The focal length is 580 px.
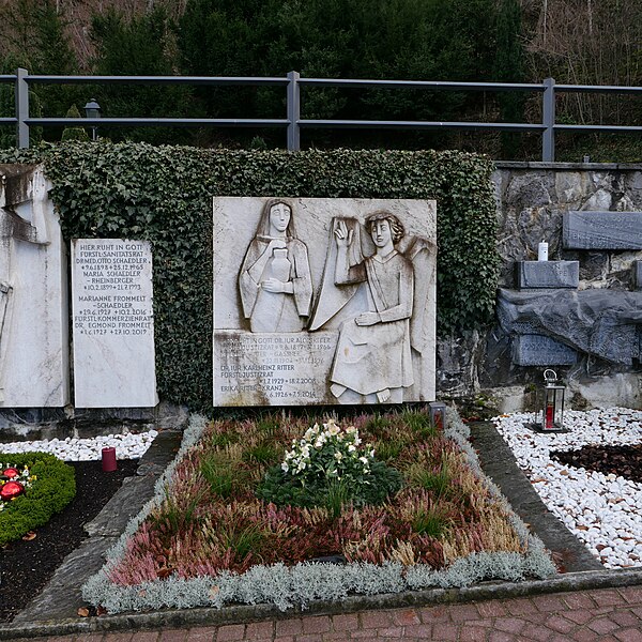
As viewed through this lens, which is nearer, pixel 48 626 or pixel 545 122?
pixel 48 626

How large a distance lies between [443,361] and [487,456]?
1.48 m

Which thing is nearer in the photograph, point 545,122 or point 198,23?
point 545,122

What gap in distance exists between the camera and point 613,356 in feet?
21.1

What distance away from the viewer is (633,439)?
5723 mm

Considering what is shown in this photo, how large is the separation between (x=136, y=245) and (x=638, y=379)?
579cm

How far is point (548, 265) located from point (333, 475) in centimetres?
384

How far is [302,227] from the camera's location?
239 inches

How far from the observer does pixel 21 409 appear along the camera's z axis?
6234mm

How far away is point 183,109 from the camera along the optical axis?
13.5m

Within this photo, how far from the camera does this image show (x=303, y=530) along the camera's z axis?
3.63 metres

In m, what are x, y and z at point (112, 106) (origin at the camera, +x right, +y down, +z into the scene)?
(-4.88, -5.03, 13.67)

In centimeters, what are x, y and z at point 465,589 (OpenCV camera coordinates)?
(78, 145, 315)

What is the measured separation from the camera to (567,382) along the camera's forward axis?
21.9 feet

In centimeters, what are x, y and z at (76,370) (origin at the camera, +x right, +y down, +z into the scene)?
(-256, 52, 611)

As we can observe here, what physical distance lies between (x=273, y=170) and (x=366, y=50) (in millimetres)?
9211

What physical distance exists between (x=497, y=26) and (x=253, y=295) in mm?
13072

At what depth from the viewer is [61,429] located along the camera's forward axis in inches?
248

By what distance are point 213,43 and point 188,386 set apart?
11012 millimetres

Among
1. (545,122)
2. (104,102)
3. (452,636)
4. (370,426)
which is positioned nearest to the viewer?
(452,636)

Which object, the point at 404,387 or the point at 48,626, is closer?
the point at 48,626

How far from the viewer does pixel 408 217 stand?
6164mm

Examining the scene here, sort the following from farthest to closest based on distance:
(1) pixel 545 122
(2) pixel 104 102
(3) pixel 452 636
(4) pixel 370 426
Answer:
1. (2) pixel 104 102
2. (1) pixel 545 122
3. (4) pixel 370 426
4. (3) pixel 452 636
